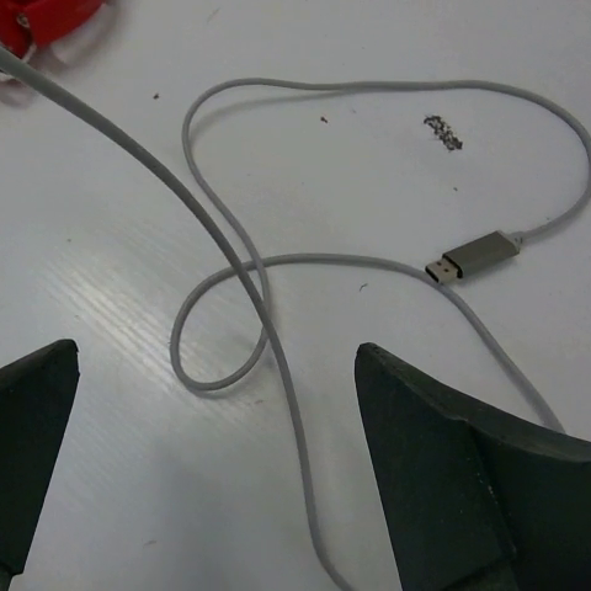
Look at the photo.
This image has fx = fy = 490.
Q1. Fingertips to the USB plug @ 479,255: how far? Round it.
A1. About 7 in.

